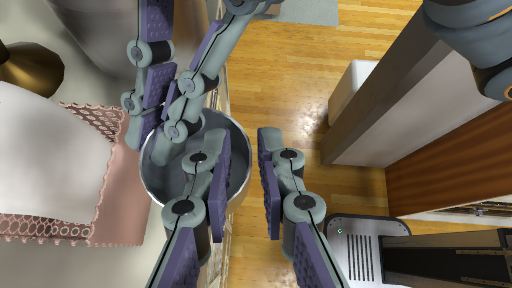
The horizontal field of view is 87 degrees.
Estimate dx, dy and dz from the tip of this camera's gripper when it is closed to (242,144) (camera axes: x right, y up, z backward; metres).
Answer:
(-0.004, 0.009, -0.061)

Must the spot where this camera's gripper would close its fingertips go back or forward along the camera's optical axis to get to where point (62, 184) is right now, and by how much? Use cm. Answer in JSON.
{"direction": "forward", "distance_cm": 4.3}

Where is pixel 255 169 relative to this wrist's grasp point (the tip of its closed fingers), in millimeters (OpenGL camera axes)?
(3, -152, -1588)

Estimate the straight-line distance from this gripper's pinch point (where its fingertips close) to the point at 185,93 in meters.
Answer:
0.049

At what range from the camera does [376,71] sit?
105.3 centimetres

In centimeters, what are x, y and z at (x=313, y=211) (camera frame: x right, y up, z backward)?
(1.9, -2.3, -9.1)

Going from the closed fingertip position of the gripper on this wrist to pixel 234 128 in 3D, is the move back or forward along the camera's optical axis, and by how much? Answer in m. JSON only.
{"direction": "forward", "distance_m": 0.052}

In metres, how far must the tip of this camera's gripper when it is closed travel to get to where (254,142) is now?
1.653

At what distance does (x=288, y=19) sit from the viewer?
7.153 ft

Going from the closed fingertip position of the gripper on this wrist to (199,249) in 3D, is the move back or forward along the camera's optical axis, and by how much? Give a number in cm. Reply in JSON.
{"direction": "back", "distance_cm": 4.4}

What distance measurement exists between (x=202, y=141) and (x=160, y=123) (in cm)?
5.5

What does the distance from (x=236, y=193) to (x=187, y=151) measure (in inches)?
3.14

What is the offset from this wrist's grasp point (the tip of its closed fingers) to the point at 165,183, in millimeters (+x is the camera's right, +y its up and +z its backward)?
(-66, -22, -77)

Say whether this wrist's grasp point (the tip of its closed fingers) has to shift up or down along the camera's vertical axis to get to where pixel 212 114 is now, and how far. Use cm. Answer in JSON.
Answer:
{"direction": "up", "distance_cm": 3.0}

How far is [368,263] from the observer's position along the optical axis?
1331 mm

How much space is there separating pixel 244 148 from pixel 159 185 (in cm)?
6.9

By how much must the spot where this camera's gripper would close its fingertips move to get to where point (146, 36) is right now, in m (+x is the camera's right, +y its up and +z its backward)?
(-0.051, 0.065, -0.002)

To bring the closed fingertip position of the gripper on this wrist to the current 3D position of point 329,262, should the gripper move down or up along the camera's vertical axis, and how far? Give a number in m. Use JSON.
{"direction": "down", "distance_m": 0.023}

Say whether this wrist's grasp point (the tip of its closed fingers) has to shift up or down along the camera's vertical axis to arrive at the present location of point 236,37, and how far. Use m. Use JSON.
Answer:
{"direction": "up", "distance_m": 0.061}

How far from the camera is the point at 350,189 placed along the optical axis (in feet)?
5.617
